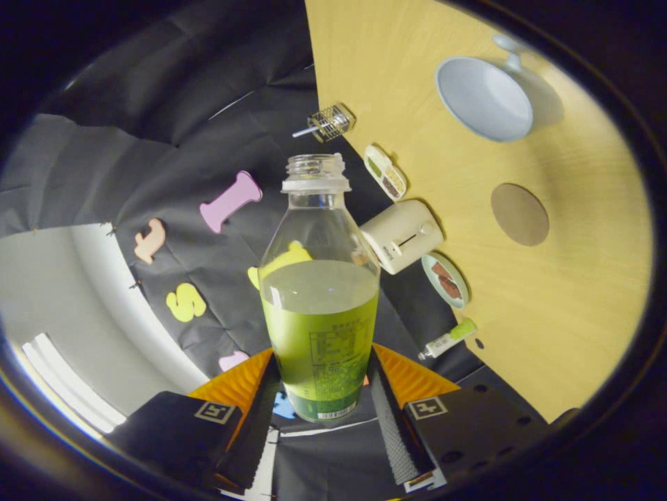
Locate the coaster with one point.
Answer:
[519, 214]

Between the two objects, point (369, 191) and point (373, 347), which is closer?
point (373, 347)

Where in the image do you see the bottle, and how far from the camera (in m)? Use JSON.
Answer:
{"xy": [319, 293], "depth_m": 0.091}

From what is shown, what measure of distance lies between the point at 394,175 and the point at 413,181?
0.181 ft

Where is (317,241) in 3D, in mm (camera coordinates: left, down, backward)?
(7, -5, -96)

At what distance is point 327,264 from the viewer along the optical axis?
9.4 cm

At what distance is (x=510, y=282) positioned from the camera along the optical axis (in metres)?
0.38

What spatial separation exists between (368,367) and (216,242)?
2.921 ft

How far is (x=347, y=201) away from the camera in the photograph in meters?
0.79

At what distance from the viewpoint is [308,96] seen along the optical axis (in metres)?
0.70

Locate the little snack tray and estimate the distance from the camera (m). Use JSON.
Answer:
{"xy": [386, 171], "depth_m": 0.618}

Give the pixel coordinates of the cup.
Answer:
(485, 97)

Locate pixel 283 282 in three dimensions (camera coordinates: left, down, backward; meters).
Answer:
(0.021, 0.016, -0.093)

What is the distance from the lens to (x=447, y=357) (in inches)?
31.98

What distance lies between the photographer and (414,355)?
2.761 ft

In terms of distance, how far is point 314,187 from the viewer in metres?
0.10

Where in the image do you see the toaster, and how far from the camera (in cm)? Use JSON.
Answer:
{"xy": [403, 235], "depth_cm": 53.6}

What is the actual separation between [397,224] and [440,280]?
33.3 cm

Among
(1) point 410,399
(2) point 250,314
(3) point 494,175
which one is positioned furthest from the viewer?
(2) point 250,314

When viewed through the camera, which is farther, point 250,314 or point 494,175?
point 250,314

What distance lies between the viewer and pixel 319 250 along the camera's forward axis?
0.311 ft

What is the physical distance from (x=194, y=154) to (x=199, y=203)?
0.878 feet
